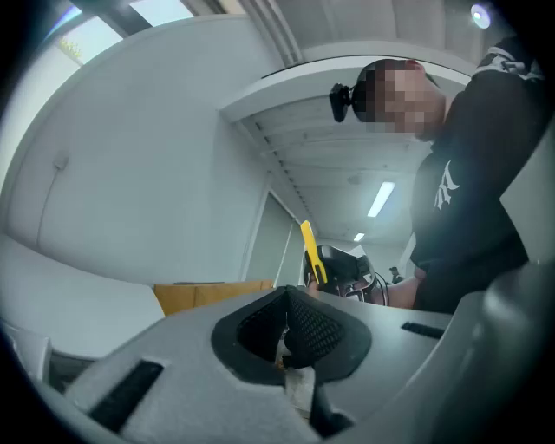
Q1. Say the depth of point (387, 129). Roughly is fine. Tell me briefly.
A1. Looking through the camera, point (387, 129) is about 1.0 m away.

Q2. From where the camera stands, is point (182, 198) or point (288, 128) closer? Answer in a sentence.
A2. Out of point (182, 198) and point (288, 128), closest to the camera is point (182, 198).

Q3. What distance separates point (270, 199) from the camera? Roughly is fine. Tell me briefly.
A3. The depth at point (270, 199) is 2.4 m.

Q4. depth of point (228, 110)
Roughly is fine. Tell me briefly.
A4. Point (228, 110) sits 1.1 m from the camera.

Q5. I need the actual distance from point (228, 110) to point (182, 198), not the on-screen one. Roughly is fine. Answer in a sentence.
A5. Measured point to point, point (228, 110) and point (182, 198) are 1.0 m apart.

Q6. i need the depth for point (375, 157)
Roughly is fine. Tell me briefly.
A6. The camera is separated from point (375, 157) by 1.4 m.

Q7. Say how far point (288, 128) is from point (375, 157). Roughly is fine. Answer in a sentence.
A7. A straight line from point (288, 128) to point (375, 157) would be 1.2 m long.

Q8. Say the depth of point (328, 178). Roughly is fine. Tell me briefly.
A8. The distance from the camera to point (328, 178) is 2.1 m.

